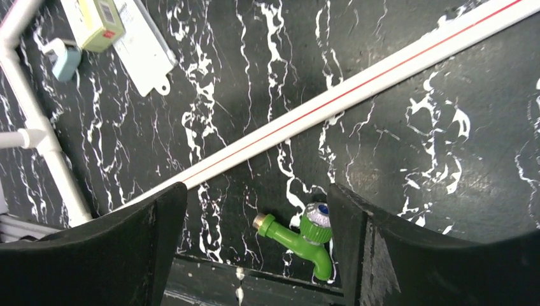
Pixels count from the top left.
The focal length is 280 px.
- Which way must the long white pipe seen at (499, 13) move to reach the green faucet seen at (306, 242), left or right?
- left
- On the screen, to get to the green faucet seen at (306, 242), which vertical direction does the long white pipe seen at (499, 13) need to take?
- down
